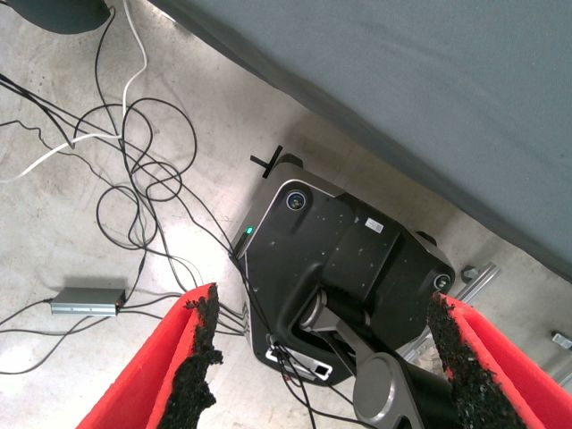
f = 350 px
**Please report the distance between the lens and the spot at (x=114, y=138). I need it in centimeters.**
About 90.6cm from the camera.

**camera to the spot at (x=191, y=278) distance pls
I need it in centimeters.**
It's 101.4cm away.

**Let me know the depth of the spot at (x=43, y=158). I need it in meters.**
Estimated at 0.896m.

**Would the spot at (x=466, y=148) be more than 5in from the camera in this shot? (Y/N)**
Y.

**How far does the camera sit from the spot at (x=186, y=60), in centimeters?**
Depth: 89.4cm.

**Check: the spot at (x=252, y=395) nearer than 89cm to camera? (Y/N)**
N.

